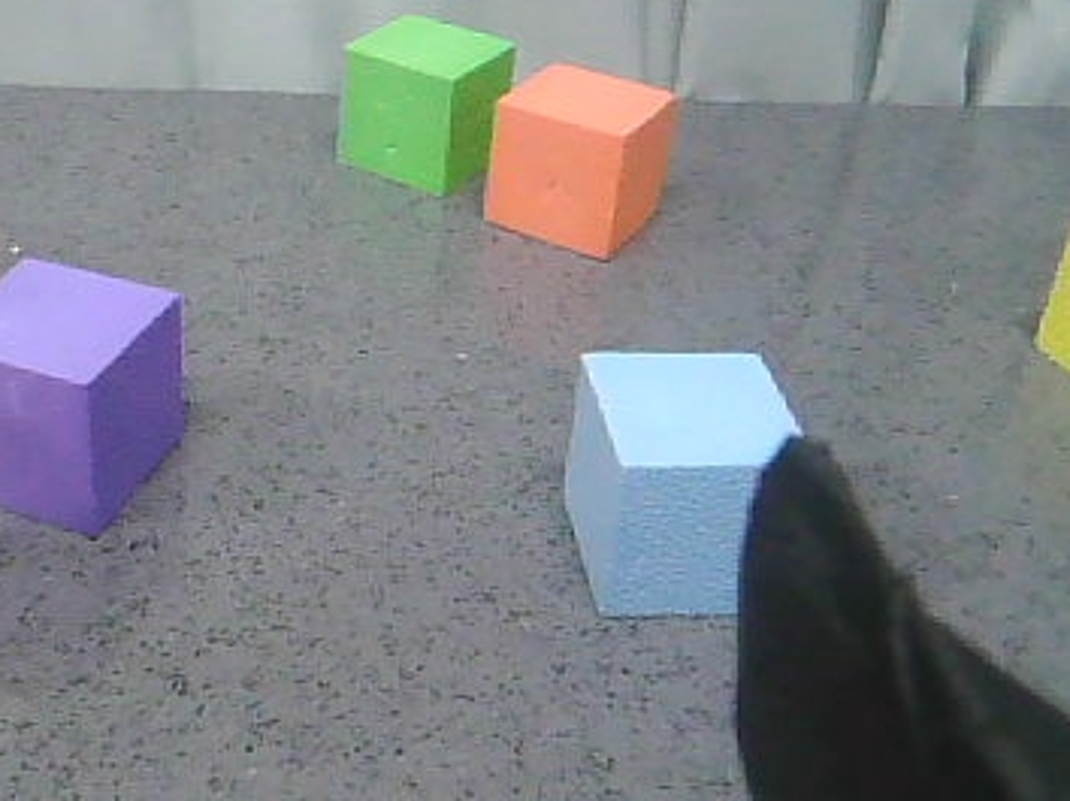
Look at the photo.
Would tapping the purple cube located at (58,367) from the left move it closer to the middle of the image? yes
After trading the spots of the orange cube located at (581,140) and the purple cube located at (58,367), which way would the orange cube located at (581,140) have moved in the picture, left or right? left
